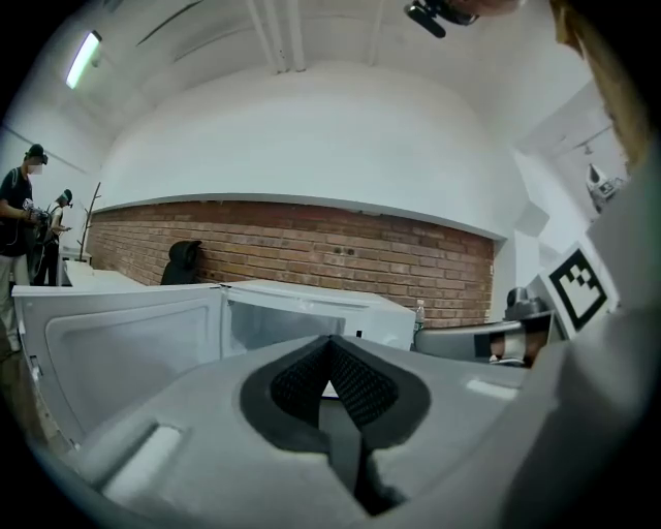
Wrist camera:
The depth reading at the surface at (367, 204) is 73.5 cm.
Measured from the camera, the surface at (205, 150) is 78.2 cm away.
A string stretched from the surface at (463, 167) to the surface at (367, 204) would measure 75.4 cm.
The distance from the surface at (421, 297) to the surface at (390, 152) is 85.5 cm.
